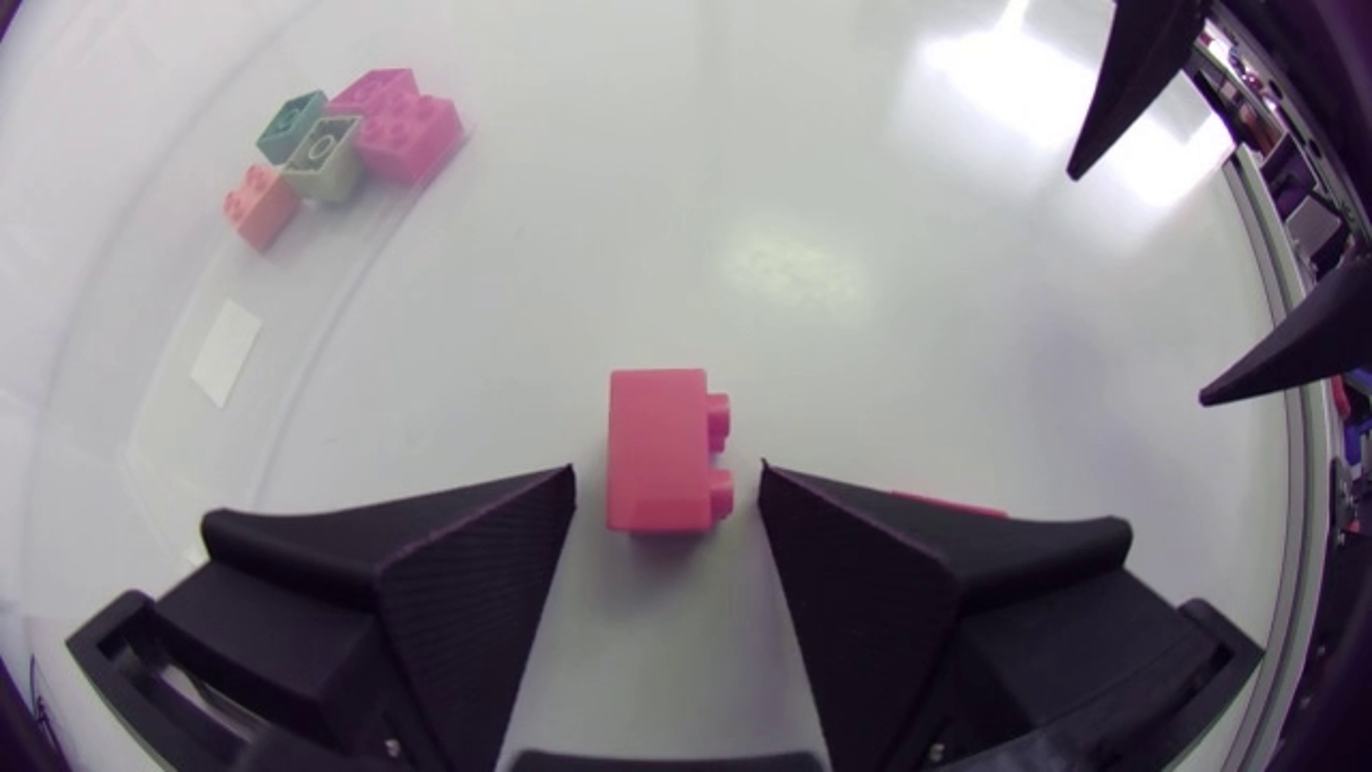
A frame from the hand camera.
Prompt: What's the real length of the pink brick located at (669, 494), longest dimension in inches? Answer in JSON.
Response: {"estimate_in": 1.2}

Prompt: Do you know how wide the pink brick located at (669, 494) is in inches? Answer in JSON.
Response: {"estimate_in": 0.8}

